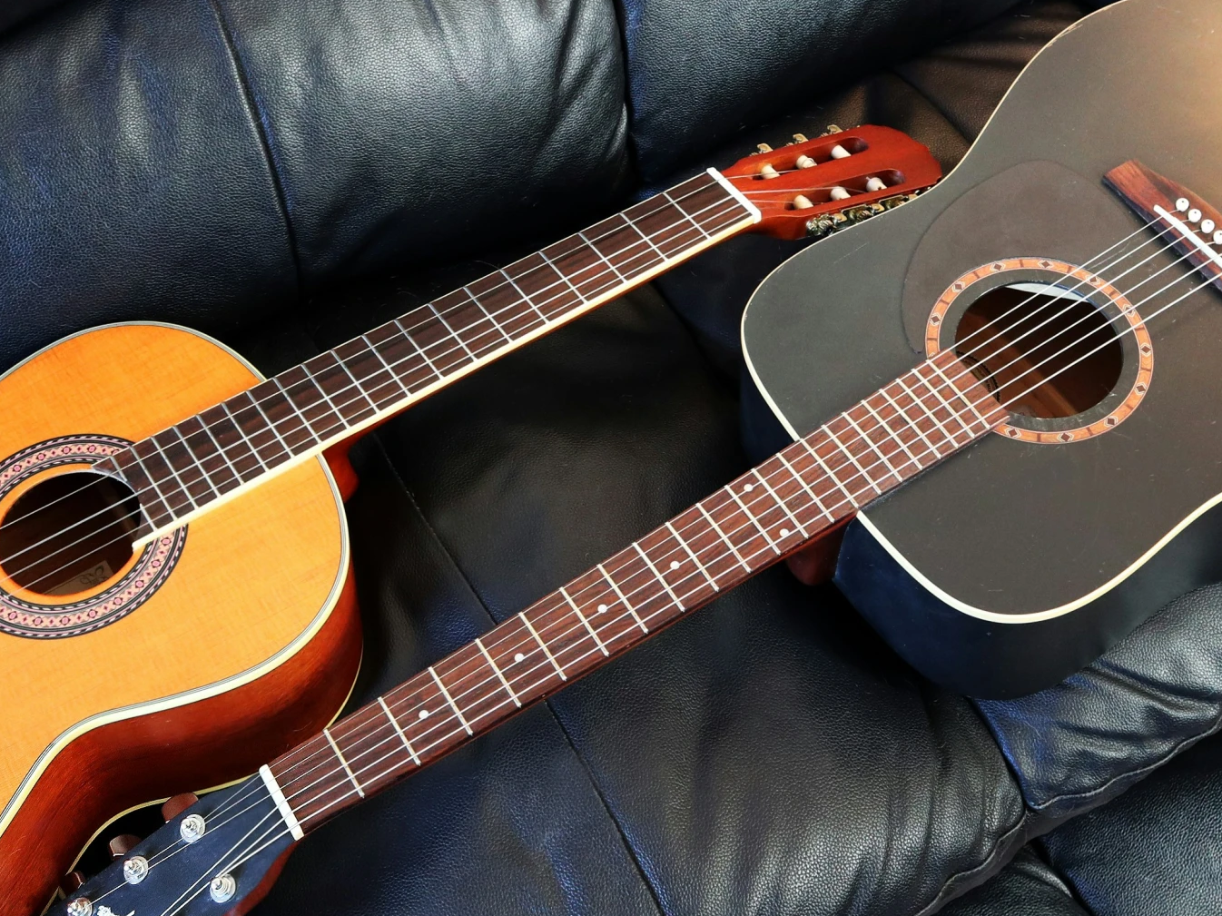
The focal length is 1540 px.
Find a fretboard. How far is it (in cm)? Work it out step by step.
Location: (646, 585)
Edge pixels: (285, 795), (982, 388)
Size in the image = √((982 − 285)² + (795 − 388)²) = 807 px
Actual size ≈ 45.9 cm
Distance from the camera = focal length × actual size / size in the image = 1540 × 45.9 / 807 = 87.6 cm
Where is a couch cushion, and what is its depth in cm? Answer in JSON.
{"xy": [230, 140], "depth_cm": 96.6}
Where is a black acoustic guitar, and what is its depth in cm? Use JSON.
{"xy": [1009, 420], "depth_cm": 89.7}
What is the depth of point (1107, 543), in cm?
86.3
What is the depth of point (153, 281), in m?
0.980
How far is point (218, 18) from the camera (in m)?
0.948
